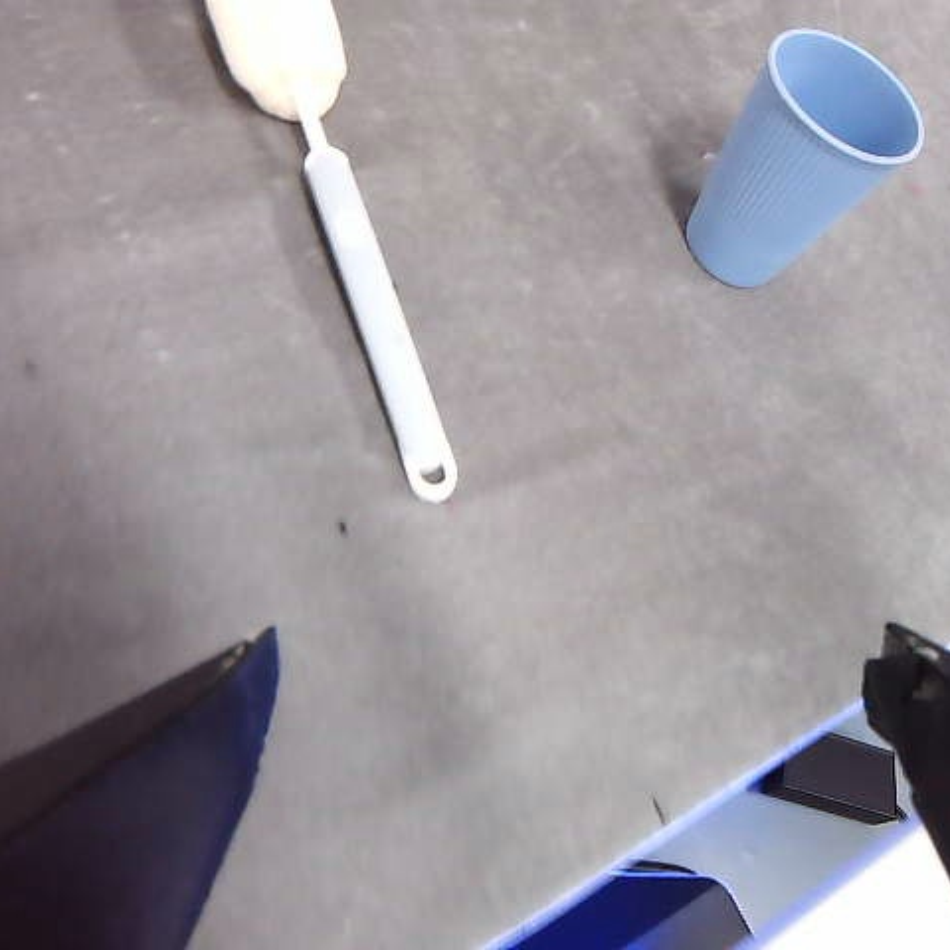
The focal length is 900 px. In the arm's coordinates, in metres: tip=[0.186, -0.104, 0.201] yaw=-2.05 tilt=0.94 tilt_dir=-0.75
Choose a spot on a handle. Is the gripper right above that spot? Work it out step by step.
Handle: pixel (426, 450)
Spot straight below the gripper: (370, 855)
Offset right in the image ≈ 0.003 m
Offset up in the image ≈ 0.147 m
Image right, in the arm's axes = (cos(yaw), sin(yaw)) = (cos(-2.05), sin(-2.05)) = (-0.461, -0.887)
Image up, in the arm's axes = (-sin(yaw), cos(yaw)) = (0.887, -0.461)
Move = offset right * image right + offset up * image up = 0.003 * (-0.461, -0.887) + 0.147 * (0.887, -0.461) = (0.129, -0.070) m
Goal = tip + move = (0.186, -0.104) + (0.129, -0.070) = (0.315, -0.174) m
Distance to move = sqrt(0.129^2 + (-0.070)^2) = 0.147 m
Lined up (within 0.02 m)? 0.147 >= 0.02, so no
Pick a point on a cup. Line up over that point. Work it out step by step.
Cup: pixel (848, 99)
Spot straight below the gripper: (370, 855)
Offset right in the image ≈ 0.184 m
Offset up in the image ≈ 0.347 m
Image right, in the arm's axes = (cos(yaw), sin(yaw)) = (cos(-2.05), sin(-2.05)) = (-0.461, -0.887)
Image up, in the arm's axes = (-sin(yaw), cos(yaw)) = (0.887, -0.461)
Move = offset right * image right + offset up * image up = 0.184 * (-0.461, -0.887) + 0.347 * (0.887, -0.461) = (0.223, -0.323) m
Goal = tip + move = (0.186, -0.104) + (0.223, -0.323) = (0.409, -0.427) m
Distance to move = sqrt(0.223^2 + (-0.323)^2) = 0.393 m
Lined up to begin with (within 0.02 m)? 0.393 >= 0.02, so no
